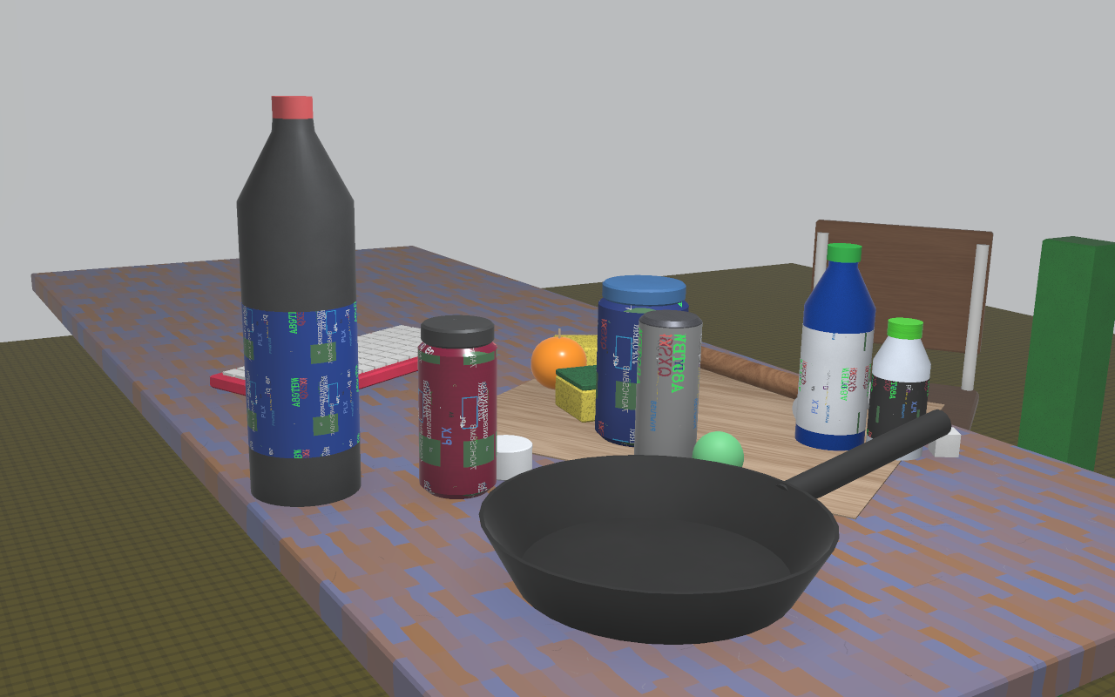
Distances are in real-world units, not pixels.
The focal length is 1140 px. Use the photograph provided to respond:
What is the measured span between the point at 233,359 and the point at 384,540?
1.849 ft

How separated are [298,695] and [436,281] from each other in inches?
38.01

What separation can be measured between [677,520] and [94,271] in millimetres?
1308

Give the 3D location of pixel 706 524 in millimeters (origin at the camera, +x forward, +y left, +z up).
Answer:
(859, -112, -133)

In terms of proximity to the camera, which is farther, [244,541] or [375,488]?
[244,541]

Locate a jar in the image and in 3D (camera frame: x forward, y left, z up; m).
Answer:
(457,406), at (0.886, 0.077, -0.045)

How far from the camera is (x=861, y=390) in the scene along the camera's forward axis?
103.1 cm

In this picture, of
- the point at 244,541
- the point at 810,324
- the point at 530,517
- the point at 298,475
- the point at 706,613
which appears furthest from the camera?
the point at 244,541

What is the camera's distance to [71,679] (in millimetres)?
2301

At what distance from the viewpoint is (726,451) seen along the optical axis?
0.931 metres

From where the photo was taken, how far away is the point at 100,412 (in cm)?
401.7

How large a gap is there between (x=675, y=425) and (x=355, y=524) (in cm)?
27.6

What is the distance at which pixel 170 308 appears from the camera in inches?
62.08

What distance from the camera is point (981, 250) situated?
2722mm

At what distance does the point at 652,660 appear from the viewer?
2.197 feet

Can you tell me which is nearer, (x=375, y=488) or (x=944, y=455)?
(x=375, y=488)

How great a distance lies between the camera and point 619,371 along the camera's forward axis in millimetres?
1020

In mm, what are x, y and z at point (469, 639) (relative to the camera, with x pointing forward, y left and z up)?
(690, 53, -176)

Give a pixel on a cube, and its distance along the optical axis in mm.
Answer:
(946, 445), 1029 mm
